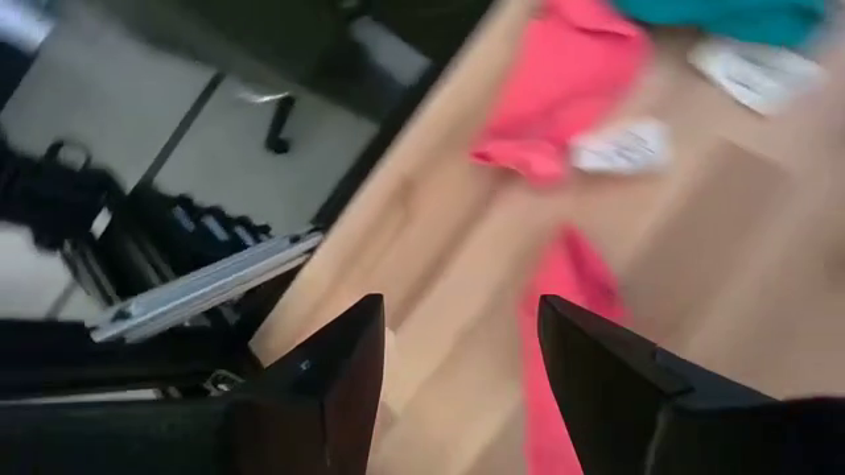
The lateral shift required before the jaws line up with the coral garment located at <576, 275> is 67 mm to the right.
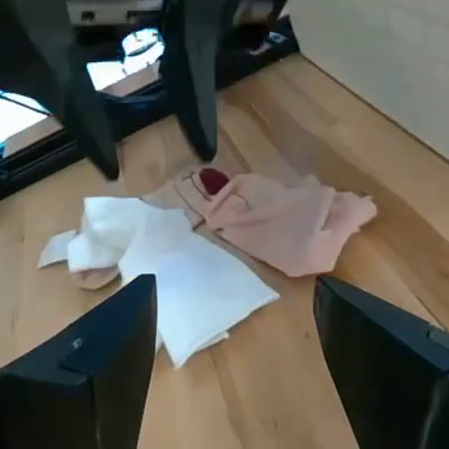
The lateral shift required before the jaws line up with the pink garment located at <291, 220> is 57 mm to the right.
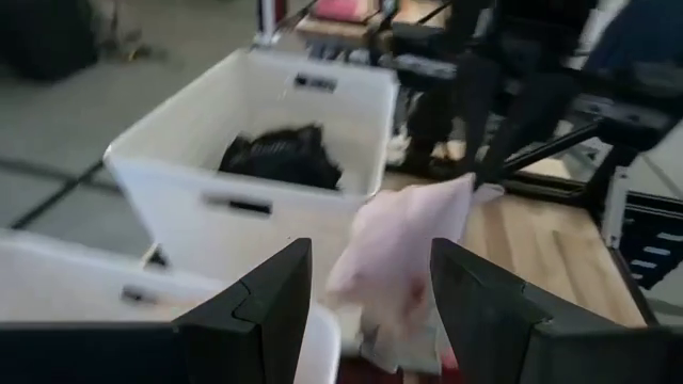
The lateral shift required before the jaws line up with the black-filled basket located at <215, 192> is 155 mm to the left.
